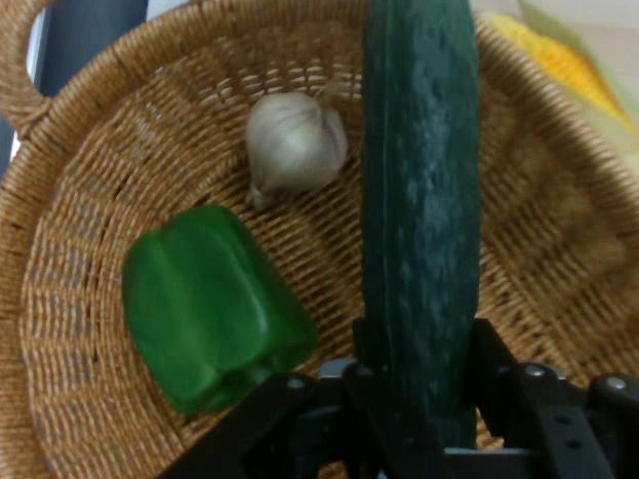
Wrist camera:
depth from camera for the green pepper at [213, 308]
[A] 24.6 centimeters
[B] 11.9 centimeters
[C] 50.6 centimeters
[A]

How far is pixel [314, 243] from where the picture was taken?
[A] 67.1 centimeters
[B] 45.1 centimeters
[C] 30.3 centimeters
[C]

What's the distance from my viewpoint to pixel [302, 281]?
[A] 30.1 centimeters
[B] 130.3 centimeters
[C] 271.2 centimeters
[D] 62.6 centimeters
[A]

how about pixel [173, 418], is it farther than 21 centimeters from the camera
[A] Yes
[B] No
[A]

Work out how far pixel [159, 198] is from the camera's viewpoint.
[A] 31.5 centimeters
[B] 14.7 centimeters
[A]

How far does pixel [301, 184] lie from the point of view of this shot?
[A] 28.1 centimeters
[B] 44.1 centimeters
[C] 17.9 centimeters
[A]

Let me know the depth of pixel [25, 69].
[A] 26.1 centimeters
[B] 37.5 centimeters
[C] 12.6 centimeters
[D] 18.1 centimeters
[A]

